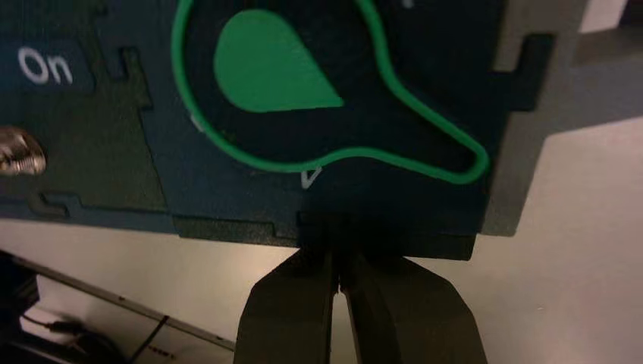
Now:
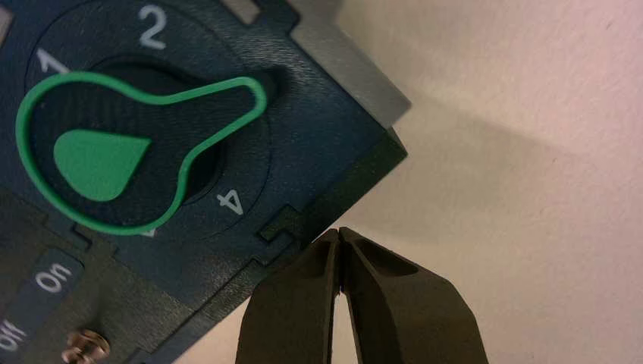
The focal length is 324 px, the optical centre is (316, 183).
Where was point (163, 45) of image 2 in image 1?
moved
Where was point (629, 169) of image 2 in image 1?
out of view
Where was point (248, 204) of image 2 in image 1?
moved
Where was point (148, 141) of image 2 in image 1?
moved
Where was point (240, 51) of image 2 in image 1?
moved
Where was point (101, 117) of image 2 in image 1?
moved
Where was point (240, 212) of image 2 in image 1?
moved
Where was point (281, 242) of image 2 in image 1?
moved
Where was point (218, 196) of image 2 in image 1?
moved
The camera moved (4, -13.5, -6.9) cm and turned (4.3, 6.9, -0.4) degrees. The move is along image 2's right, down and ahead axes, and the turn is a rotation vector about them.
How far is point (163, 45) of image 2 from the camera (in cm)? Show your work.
In image 1: it moved, so can't triangulate
Depth by eye ≈ 9.0 cm
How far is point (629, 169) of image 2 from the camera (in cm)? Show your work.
In image 1: out of view, so can't triangulate
Depth by eye ≈ 17.3 cm
